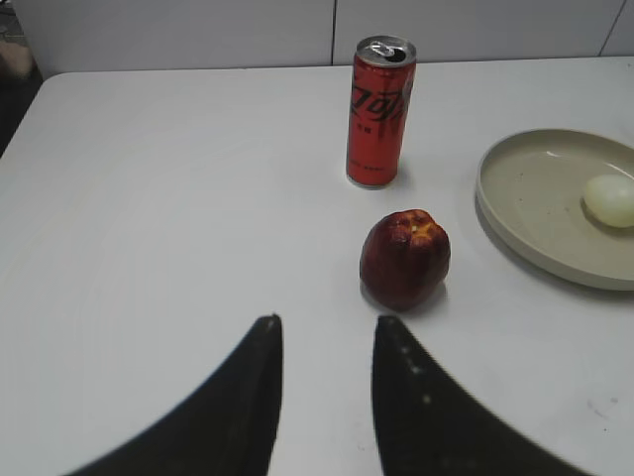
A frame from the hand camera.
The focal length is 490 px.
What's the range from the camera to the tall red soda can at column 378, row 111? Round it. I'd estimate 43 cm.
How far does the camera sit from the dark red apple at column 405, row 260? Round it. It's roughly 34 cm from the lens.
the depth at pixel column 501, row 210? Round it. It's roughly 45 cm from the lens.
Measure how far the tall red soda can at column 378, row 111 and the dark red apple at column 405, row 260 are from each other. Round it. I get 15 cm.
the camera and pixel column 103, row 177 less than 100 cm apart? yes
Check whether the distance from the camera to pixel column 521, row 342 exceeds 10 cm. yes
